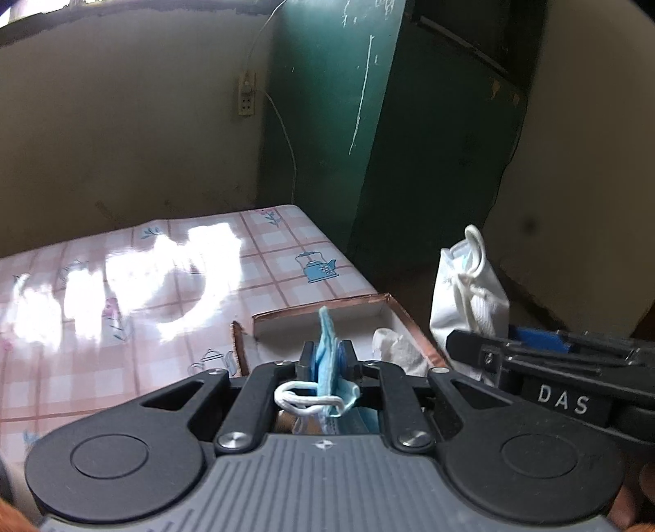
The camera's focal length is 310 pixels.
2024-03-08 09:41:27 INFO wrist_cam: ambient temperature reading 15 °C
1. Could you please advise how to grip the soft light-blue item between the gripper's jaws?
Gently, without tearing it
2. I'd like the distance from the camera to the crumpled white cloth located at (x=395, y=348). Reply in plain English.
Along the camera's viewing axis, the crumpled white cloth located at (x=395, y=348) is 285 millimeters out.
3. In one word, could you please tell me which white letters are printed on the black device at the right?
DAS
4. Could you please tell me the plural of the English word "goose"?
Geese
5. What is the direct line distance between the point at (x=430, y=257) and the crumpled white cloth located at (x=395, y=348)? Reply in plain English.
As the crow flies, the point at (x=430, y=257) to the crumpled white cloth located at (x=395, y=348) is 862 millimeters.
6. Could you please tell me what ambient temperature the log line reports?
15 °C
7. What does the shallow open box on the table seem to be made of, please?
Cardboard
